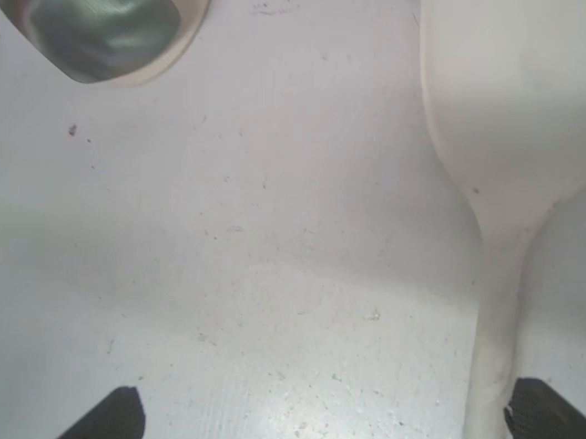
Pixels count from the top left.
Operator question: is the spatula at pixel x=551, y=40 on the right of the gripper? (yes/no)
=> Yes
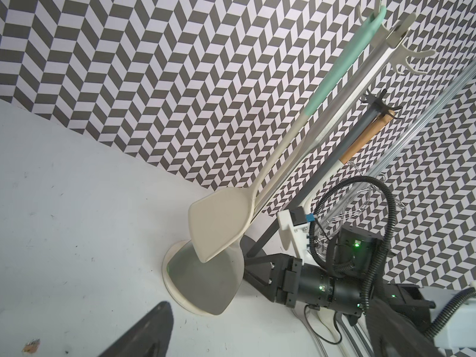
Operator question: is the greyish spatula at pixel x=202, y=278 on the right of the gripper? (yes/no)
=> No
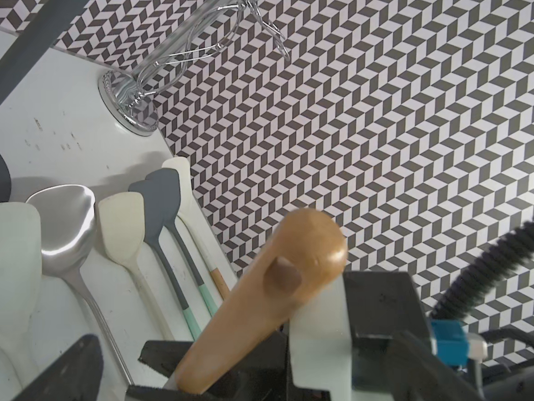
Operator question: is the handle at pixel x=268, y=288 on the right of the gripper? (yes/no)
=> Yes
